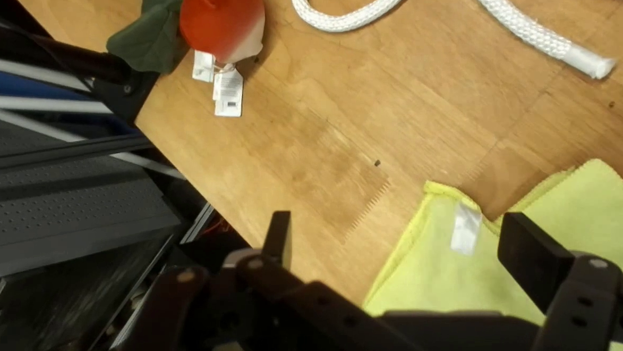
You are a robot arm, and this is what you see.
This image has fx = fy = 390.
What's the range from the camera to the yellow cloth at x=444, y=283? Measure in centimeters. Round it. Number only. 32
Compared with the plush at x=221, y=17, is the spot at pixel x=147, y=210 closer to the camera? No.
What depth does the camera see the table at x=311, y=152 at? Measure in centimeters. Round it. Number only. 37
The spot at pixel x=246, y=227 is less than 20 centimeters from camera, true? No.
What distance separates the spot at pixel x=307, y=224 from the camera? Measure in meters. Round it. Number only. 0.38
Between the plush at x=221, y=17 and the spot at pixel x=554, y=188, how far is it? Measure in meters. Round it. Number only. 0.29
